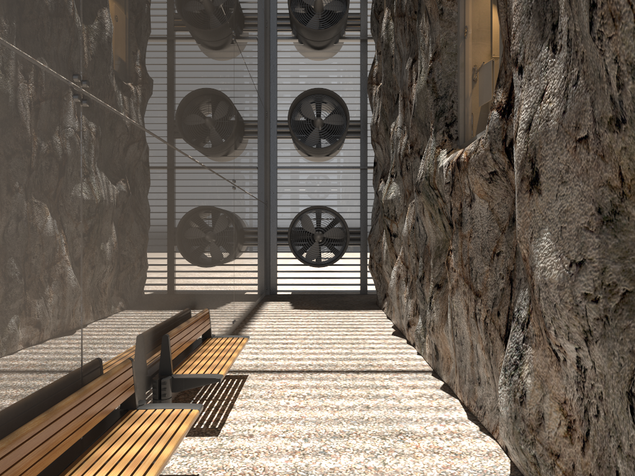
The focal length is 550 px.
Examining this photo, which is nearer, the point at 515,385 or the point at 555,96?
the point at 555,96

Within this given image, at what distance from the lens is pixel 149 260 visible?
15.3 ft

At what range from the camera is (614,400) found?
8.99ft

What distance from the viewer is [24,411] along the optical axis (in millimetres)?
2679

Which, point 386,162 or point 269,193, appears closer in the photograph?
point 386,162

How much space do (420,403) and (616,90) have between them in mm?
3728

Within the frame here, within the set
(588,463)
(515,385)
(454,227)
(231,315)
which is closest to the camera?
(588,463)

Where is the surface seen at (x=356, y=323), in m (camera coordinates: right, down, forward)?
(0.75, 1.61, 10.41)

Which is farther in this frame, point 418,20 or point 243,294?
point 243,294

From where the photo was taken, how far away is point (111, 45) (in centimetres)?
382

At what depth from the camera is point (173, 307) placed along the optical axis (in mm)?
5463

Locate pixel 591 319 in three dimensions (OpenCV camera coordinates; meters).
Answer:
(1.42, 0.42, 2.84)

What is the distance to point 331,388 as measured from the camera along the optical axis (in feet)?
19.4

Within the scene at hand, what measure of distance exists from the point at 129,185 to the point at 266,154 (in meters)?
11.5

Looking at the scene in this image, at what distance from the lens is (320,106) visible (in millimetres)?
15316

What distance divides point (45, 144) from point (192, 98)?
3.56 m

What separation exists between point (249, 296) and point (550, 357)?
871cm

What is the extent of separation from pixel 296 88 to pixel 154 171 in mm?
11503

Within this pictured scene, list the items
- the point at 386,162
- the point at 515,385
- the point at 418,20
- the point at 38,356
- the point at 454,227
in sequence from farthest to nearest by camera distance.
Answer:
1. the point at 386,162
2. the point at 418,20
3. the point at 454,227
4. the point at 515,385
5. the point at 38,356

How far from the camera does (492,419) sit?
4628 millimetres

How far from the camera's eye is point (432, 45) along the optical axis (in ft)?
20.8

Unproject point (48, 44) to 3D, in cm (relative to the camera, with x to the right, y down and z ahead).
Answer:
(-143, -102, 291)

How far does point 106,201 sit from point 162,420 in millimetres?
1505
